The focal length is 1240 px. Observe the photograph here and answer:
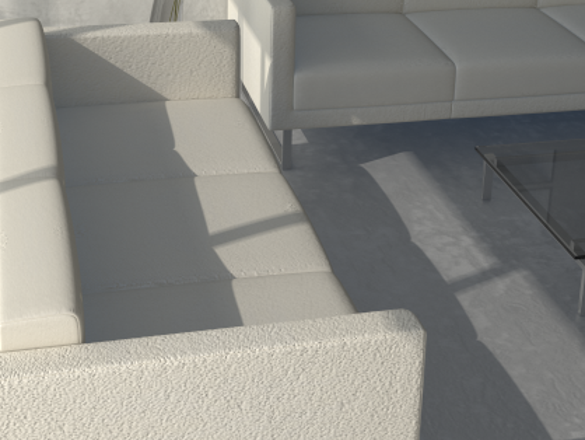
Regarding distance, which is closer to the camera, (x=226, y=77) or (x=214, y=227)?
(x=214, y=227)

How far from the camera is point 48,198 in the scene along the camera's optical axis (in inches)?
100

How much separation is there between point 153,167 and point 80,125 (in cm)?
36

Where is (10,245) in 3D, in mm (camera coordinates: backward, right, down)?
(-2365, -522, 45)

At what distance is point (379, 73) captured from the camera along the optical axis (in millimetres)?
4175

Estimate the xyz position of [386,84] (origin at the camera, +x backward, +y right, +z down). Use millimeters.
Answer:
(-4197, 321, -459)

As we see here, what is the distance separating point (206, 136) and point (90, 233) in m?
0.64

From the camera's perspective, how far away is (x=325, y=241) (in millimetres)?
3818

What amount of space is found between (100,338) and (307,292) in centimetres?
47

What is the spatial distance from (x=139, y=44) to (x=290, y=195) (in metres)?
0.83

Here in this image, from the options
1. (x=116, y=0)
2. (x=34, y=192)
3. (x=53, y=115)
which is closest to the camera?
(x=34, y=192)

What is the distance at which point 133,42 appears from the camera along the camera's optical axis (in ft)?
12.3

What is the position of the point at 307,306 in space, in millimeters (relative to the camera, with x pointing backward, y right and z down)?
(-2723, 33, 184)

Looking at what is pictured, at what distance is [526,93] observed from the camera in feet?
14.2

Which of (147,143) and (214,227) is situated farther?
(147,143)

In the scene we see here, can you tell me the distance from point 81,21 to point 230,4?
564 mm

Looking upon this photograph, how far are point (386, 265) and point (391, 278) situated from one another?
0.08m

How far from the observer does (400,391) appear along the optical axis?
7.50 feet

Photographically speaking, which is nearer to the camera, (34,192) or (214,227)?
(34,192)

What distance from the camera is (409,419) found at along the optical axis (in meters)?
2.32

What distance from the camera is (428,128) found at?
4658mm

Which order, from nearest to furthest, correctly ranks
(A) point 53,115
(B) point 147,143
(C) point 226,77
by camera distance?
1. (A) point 53,115
2. (B) point 147,143
3. (C) point 226,77

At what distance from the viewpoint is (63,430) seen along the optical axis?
2158mm
